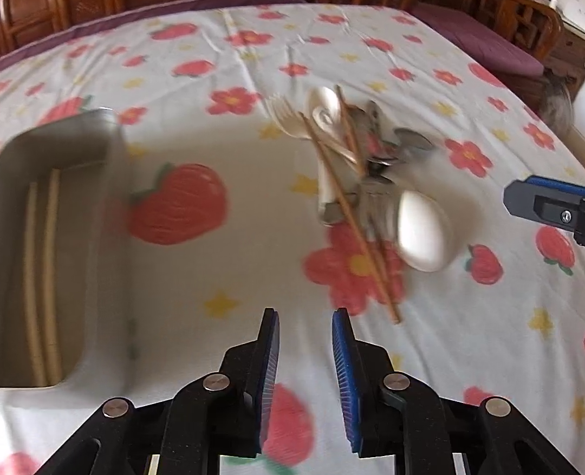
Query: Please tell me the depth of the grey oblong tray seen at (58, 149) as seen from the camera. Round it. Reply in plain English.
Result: The grey oblong tray seen at (58, 149) sits about 0.23 m away.
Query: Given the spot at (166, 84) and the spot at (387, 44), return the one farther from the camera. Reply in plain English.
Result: The farther one is the spot at (387, 44).
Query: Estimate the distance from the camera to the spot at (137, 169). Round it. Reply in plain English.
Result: That's 0.25 m.
